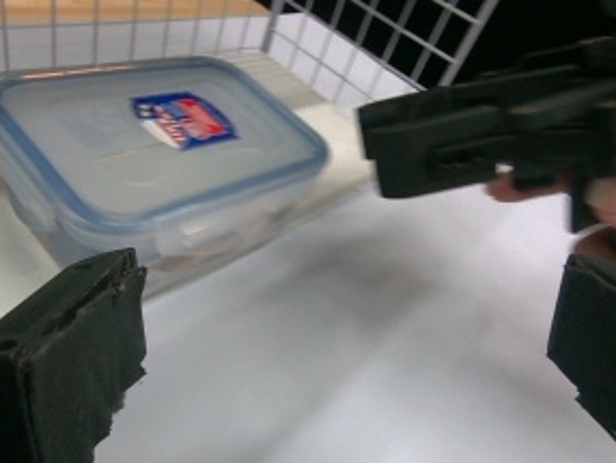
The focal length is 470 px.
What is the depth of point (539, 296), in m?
0.31
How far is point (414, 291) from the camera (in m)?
0.27
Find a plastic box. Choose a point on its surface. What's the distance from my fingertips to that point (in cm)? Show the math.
Where the fingertips would meet: pixel (343, 289), depth ≈ 11.4 cm
Plastic box: pixel (156, 158), depth ≈ 17.1 cm
Forward = object depth - fingertip depth = 17.1 - 11.4 = 5.7 cm
Right of the fingertips ≈ -6.4 cm
Down from the fingertips ≈ -4.4 cm
Straight-line distance = sqrt(forward^2 + right^2 + down^2) = sqrt(5.7^2 + (-6.4)^2 + (-4.4)^2) = 9.6 cm
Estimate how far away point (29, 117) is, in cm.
16.5
